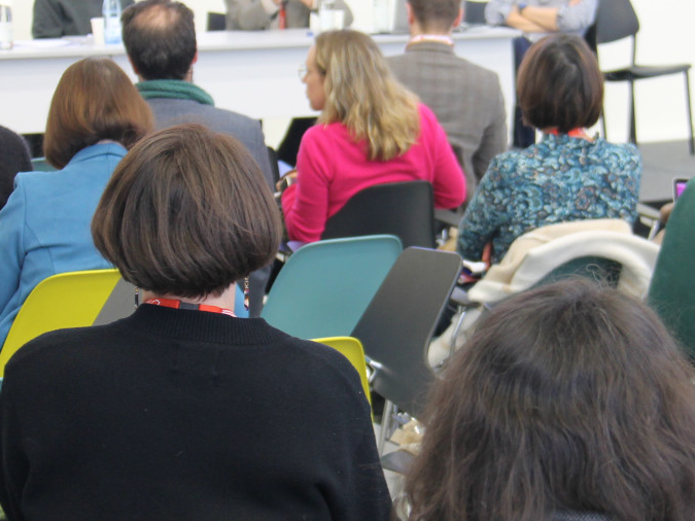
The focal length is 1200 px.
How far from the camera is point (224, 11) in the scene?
6364 millimetres

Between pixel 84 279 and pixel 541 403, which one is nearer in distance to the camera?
pixel 541 403

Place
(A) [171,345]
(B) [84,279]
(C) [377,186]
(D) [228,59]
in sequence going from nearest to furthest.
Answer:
(A) [171,345] < (B) [84,279] < (C) [377,186] < (D) [228,59]

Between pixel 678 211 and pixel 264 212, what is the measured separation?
0.90 m

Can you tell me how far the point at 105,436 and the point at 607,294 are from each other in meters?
0.56

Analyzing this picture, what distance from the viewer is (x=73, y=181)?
2249mm

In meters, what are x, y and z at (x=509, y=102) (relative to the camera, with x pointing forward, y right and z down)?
(5.48, 0.74, -0.73)

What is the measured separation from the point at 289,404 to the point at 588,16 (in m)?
5.04

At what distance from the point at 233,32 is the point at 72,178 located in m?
3.24

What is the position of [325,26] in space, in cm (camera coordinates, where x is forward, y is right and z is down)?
(486, -9, -95)

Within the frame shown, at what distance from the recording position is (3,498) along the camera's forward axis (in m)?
1.33

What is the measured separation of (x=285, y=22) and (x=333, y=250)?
128 inches

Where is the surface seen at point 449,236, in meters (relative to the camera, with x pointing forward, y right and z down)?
(3.79, 0.32, -0.08)

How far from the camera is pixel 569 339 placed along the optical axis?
0.89 meters

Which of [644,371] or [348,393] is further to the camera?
[348,393]

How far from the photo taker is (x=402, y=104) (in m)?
3.06

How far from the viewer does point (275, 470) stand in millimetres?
1245

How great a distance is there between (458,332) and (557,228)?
396 millimetres

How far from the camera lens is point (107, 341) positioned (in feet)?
4.17

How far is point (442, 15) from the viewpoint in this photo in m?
3.82

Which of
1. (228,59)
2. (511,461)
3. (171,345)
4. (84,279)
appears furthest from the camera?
(228,59)

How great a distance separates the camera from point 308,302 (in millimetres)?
2543

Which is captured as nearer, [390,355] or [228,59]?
[390,355]
